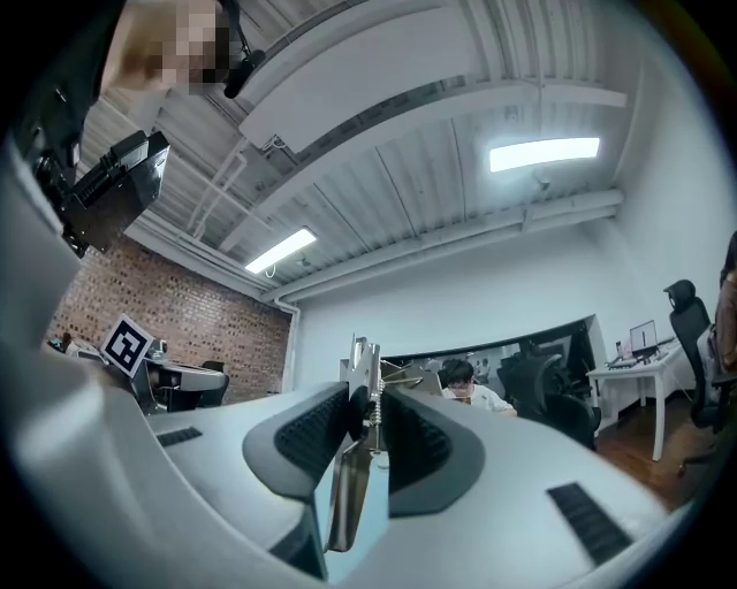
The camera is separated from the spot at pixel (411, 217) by 204 cm.
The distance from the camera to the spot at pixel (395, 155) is 137 cm.
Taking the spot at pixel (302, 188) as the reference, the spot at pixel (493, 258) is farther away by 66 cm.
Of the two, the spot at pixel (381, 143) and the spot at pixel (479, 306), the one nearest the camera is the spot at pixel (381, 143).
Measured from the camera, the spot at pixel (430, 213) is 197 cm away.
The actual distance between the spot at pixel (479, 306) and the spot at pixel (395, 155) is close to 189 cm.
